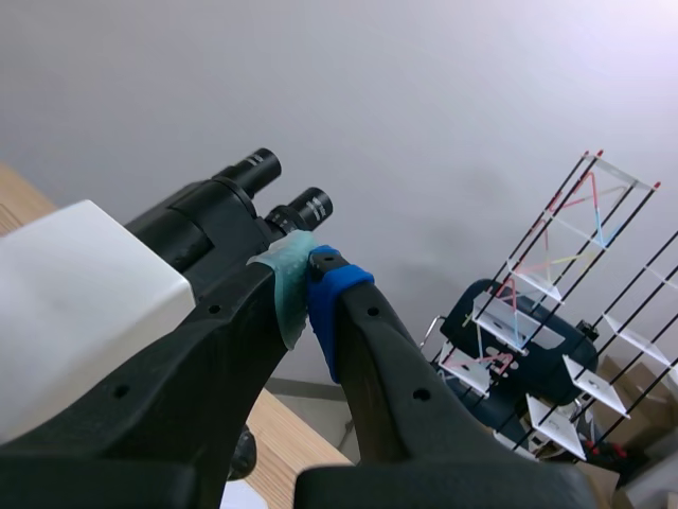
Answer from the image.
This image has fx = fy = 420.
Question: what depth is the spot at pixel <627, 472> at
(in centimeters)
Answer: Roughly 189.7 cm.

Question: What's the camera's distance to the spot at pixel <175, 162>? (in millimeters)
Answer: Roughly 1189 mm.

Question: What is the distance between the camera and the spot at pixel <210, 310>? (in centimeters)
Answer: Roughly 8.9 cm.

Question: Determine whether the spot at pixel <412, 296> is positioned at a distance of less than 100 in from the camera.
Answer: Yes.

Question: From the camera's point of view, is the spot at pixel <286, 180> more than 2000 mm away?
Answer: No.

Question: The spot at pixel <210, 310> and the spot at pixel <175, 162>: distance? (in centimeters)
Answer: Roughly 122.4 cm.

